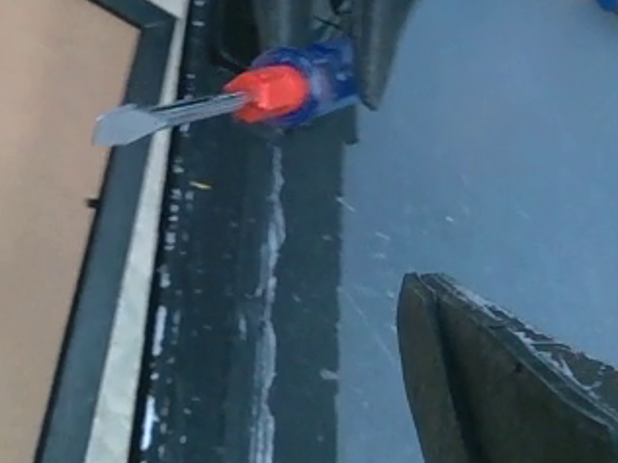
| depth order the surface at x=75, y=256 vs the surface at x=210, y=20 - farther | surface at x=210, y=20 |
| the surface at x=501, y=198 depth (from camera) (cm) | 62 |
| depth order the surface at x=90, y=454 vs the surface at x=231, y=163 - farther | surface at x=231, y=163 |
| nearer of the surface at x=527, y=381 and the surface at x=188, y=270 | surface at x=527, y=381 |
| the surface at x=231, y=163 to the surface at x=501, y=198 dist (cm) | 24 |
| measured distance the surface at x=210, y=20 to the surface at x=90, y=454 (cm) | 25 |
